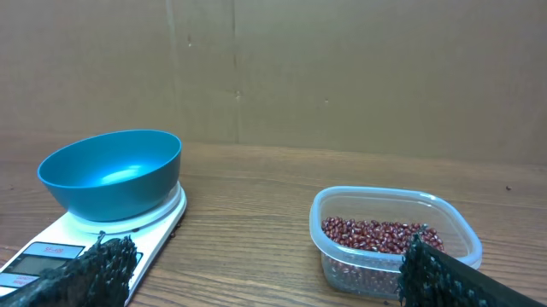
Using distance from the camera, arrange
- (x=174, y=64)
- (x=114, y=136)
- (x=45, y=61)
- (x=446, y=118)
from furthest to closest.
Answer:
(x=45, y=61)
(x=174, y=64)
(x=446, y=118)
(x=114, y=136)

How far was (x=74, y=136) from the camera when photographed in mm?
697

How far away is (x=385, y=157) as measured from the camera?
588 millimetres

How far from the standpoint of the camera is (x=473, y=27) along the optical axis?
1.585 ft

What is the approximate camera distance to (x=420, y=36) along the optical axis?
19.78 inches

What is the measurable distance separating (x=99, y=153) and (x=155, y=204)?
0.470 ft

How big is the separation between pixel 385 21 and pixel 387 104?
0.156 m

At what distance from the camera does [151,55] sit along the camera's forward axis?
23.66 inches

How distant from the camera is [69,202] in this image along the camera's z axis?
0.306 meters

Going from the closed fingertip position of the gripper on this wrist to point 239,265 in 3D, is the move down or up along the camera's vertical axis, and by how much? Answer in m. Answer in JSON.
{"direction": "down", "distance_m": 0.099}

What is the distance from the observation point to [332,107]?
1.913 ft

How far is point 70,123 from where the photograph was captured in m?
0.709

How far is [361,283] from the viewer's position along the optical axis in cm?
27.2

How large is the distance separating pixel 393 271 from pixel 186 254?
0.235 m

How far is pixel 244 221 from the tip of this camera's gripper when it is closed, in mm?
313

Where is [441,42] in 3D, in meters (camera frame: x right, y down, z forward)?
(0.310, -0.201, 0.500)

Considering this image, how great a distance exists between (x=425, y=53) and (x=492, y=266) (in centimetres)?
37.2

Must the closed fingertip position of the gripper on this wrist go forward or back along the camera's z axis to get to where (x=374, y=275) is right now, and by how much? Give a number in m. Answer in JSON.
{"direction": "forward", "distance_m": 0.165}

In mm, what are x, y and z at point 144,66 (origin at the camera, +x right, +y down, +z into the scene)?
(-283, -191, 615)

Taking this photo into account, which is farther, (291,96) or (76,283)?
(291,96)

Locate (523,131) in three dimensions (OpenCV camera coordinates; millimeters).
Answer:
(493, -40, 538)

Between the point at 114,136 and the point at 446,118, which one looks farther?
the point at 446,118

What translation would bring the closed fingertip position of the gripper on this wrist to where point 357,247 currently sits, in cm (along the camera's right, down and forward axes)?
(9.3, 6.7, 20.1)

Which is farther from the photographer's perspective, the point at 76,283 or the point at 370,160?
the point at 370,160

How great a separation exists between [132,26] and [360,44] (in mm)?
471

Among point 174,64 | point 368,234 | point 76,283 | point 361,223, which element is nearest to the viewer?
point 76,283

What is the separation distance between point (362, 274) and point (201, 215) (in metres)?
0.243
